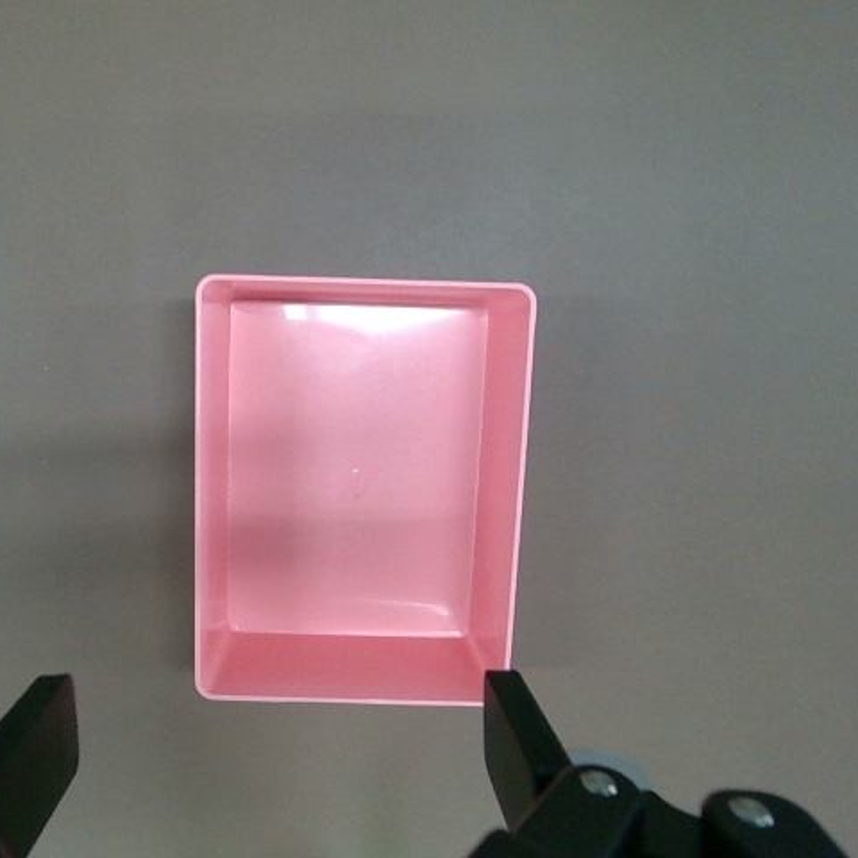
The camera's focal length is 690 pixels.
In the gripper's camera frame, the direction toward the pink bin seen at (363, 406) is up.
The left-right offset of the pink bin seen at (363, 406) with respect to the end effector is 5 cm right.
Measured along the approach axis, the fingertips are short of the pink bin seen at (363, 406) by 44 cm.
